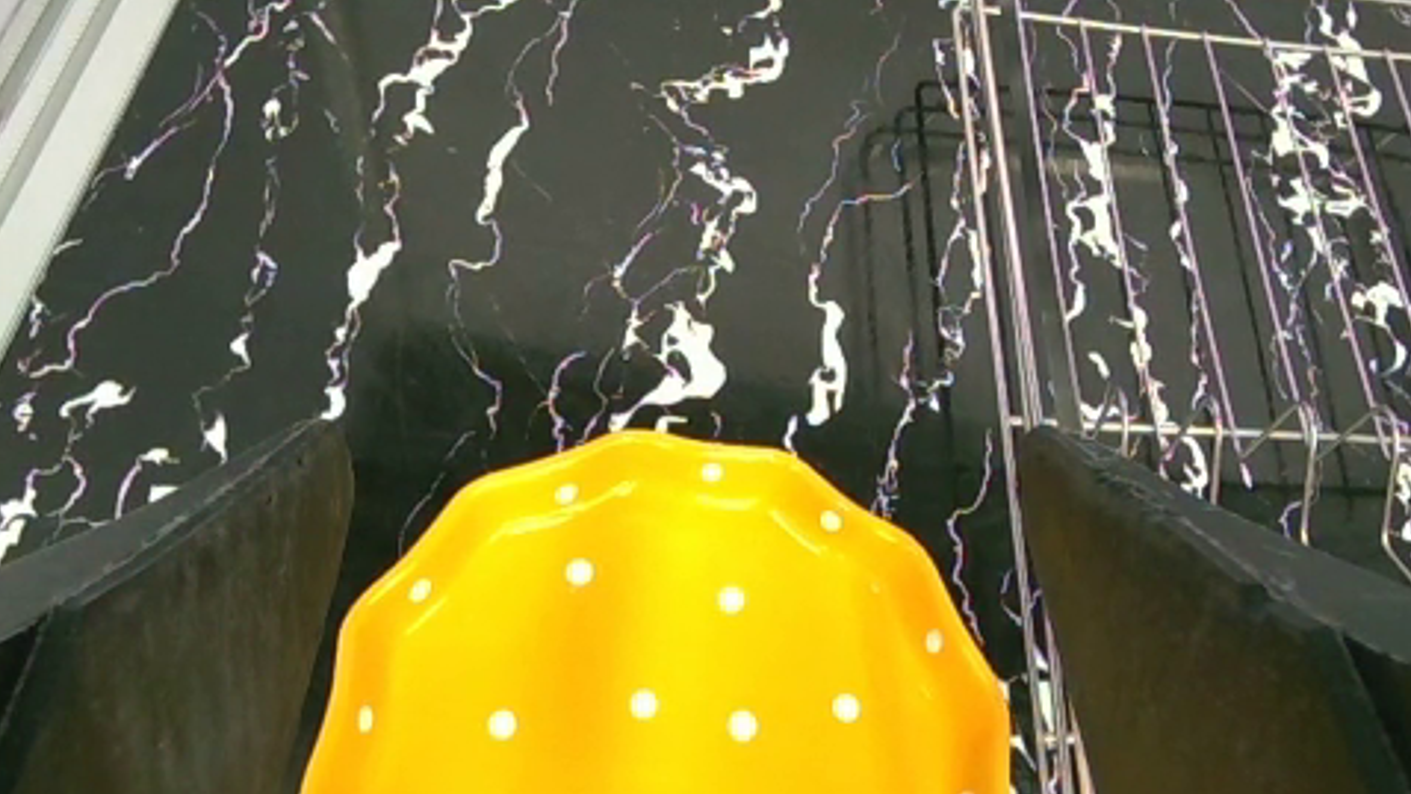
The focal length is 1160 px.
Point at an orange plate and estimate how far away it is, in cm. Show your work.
Position in the image: (665, 742)
Opposite edges: (329, 720), (1005, 720)
Size in pixels = 1005 - 329 = 676 px
Real size ≈ 19.2 cm
Distance from the camera = focal length × real size / size in pixels = 1160 × 19.2 / 676 = 32.9 cm
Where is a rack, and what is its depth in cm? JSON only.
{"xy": [1303, 107], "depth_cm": 53.6}
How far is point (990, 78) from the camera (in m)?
0.45
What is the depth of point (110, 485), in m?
0.38
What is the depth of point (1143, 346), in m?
0.46
